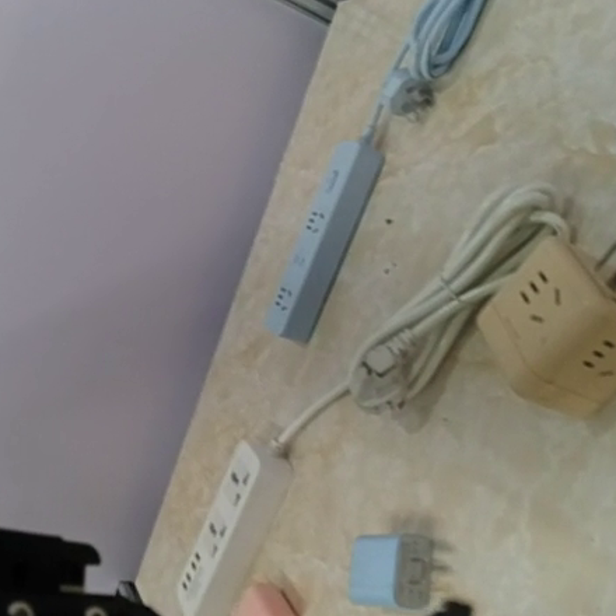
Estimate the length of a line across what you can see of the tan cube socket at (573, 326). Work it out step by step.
Actual size ≈ 6.1 cm
Edges: (517, 393), (608, 286)
Apparent size = sqrt((608 - 517)^2 + (393 - 286)^2) = 140 px
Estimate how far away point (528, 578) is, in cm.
32.0
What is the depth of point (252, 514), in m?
0.552
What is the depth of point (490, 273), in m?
0.395
